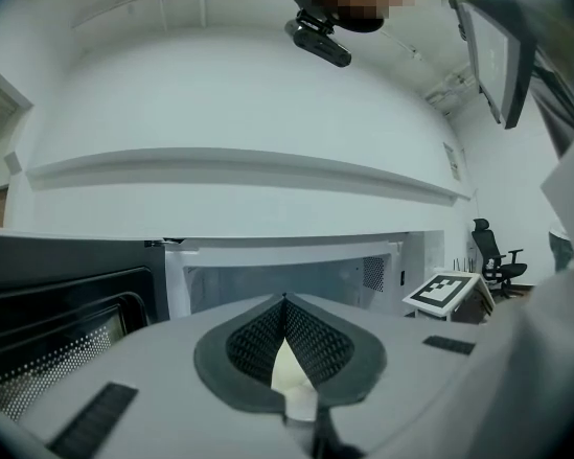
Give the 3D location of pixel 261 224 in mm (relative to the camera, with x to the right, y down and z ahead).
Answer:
(-146, -30, 909)

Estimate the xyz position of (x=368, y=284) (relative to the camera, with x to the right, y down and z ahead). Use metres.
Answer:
(0.145, 0.100, 0.261)

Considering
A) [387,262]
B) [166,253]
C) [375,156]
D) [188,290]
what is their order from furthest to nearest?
[375,156], [387,262], [188,290], [166,253]

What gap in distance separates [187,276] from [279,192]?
0.838 metres

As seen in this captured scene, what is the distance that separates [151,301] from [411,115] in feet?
7.612

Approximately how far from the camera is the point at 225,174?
864 mm

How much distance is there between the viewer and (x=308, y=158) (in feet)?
2.878

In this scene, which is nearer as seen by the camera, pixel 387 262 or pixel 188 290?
pixel 188 290

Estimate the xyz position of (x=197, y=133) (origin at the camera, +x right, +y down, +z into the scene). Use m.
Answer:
(-0.490, -0.521, 0.696)

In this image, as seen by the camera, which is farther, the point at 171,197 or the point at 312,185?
the point at 312,185

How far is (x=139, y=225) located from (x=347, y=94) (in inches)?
69.85

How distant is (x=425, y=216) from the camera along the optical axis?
4.388 ft

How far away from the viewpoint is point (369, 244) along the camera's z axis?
20.5cm

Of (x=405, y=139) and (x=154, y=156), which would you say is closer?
(x=154, y=156)

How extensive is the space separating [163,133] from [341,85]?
138.9 cm

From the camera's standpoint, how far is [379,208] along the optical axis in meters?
1.155

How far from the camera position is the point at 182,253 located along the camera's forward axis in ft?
0.478

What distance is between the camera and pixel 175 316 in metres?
0.137

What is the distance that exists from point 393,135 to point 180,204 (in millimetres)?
1722

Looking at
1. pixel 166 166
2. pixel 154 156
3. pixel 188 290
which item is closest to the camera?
pixel 188 290

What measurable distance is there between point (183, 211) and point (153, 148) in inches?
15.63

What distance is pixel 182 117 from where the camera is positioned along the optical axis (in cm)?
67.1

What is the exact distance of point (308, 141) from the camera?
867mm
